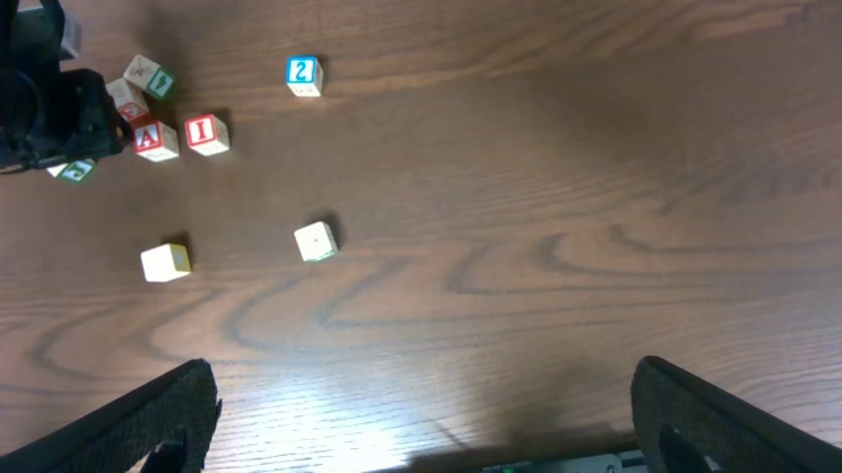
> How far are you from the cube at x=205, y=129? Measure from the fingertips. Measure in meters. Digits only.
0.428
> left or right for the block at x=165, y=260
left
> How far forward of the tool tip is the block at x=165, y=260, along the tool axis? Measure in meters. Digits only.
0.298
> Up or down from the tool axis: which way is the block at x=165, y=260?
down
